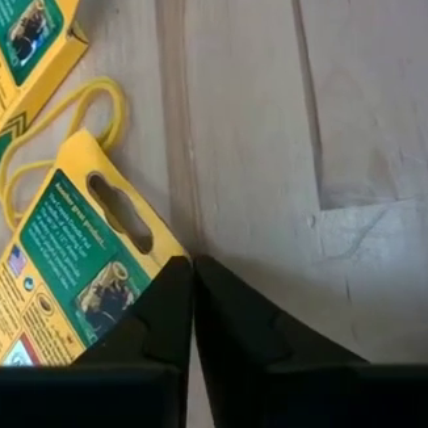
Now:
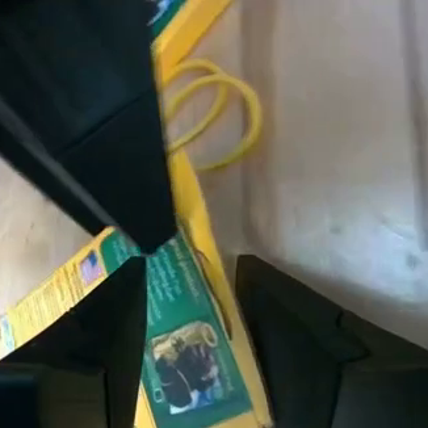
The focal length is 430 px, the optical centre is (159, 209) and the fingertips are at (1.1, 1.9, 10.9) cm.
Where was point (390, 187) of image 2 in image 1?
[291, 153]
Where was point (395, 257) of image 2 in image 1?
[298, 219]
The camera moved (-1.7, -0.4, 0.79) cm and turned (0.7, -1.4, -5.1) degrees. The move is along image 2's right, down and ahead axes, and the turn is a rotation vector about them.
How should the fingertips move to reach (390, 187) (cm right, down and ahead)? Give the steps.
In image 1: (291, 153)
Lens distortion: small
Corrected for the turn = (291, 153) rotated by (-0.7, 1.4, 5.1) degrees = (307, 170)
Disparity in x = 307 − 390 = -83 px
Pixels from centre = 307 − 159 = 148 px
Depth = (focal length × move right − pixels from centre × move ahead) ÷ disparity = (430 × (-1.7) − 148 × 0.79) ÷ (-83) = (-731 − 116.92) ÷ (-83) = -847.92 ÷ (-83) = 10.2 cm
Right of the camera = (x − centre x) × depth ÷ focal length = (390 − 159) × 10.2 ÷ 430 = 5.5 cm
Down from the camera = (y − centre y) × depth ÷ focal length = (187 − 209) × 10.2 ÷ 430 = -0.5 cm
Offset = (right, down, depth) − fingertips = (5.5, -0.5, 10.2) − (1.1, 1.9, 10.9) = (4.4, -2.4, -0.7) cm
If I closed now, would that point be between the fingertips? no
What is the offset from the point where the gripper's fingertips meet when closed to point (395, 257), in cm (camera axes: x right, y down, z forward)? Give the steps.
In image 1: (298, 219)
Lens distortion: small
Corrected for the turn = (298, 219) rotated by (-0.7, 1.4, 5.1) degrees = (308, 237)
Disparity in x = 308 − 395 = -87 px
Pixels from centre = 308 − 159 = 149 px
Depth = (focal length × move right − pixels from centre × move ahead) ÷ disparity = (430 × (-1.7) − 149 × 0.79) ÷ (-87) = (-731 − 117.71) ÷ (-87) = -848.71 ÷ (-87) = 9.8 cm
Right of the camera = (x − centre x) × depth ÷ focal length = (395 − 159) × 9.8 ÷ 430 = 5.4 cm
Down from the camera = (y − centre y) × depth ÷ focal length = (257 − 209) × 9.8 ÷ 430 = 1.1 cm
Offset = (right, down, depth) − fingertips = (5.4, 1.1, 9.8) − (1.1, 1.9, 10.9) = (4.3, -0.8, -1.1) cm
If I closed now, would that point be between the fingertips? maybe
